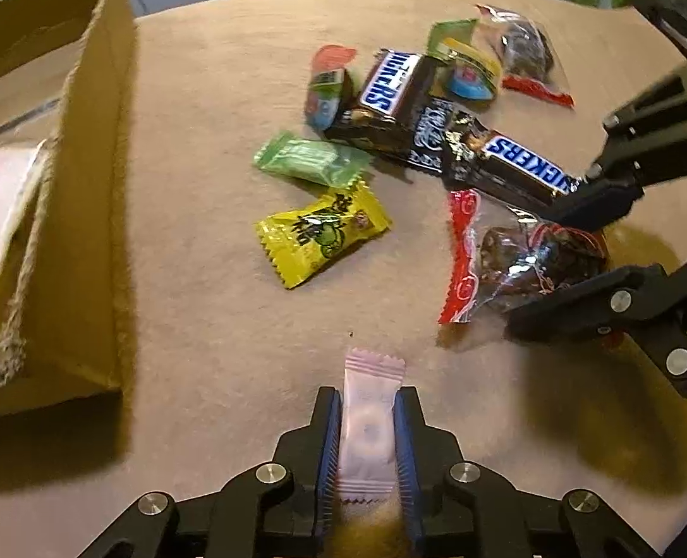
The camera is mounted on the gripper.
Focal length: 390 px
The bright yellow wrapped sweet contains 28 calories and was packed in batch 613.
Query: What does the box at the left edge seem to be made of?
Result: Cardboard
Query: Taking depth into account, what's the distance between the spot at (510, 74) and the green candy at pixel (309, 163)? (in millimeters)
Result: 131
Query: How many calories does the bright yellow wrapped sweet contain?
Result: It contains 28 calories.
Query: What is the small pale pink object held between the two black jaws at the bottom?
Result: A wrapped candy
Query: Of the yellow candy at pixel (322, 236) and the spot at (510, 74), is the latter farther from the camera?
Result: yes
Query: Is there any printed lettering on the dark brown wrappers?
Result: Yes, the dark brown wrappers have lettering printed on them.
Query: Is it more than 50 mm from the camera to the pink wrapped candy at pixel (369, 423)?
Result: yes
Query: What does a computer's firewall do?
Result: It monitors network traffic and blocks connections that its rules don't allow.
